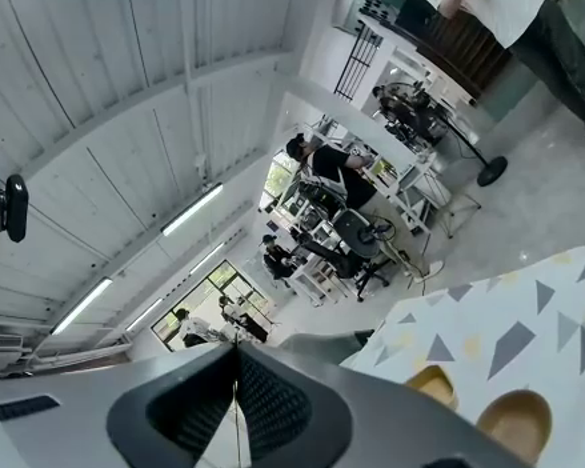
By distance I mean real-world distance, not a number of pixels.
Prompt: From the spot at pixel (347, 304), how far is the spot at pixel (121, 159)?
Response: It's about 3.28 m.

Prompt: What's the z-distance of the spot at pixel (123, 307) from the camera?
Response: It's 3.25 m away.

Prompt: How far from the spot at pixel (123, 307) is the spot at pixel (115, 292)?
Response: Estimated: 0.88 m.

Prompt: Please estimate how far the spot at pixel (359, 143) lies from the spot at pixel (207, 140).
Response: Looks like 2.09 m.

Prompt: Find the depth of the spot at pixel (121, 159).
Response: 1.52 m from the camera.

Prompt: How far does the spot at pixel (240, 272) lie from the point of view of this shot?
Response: About 4.38 m from the camera.

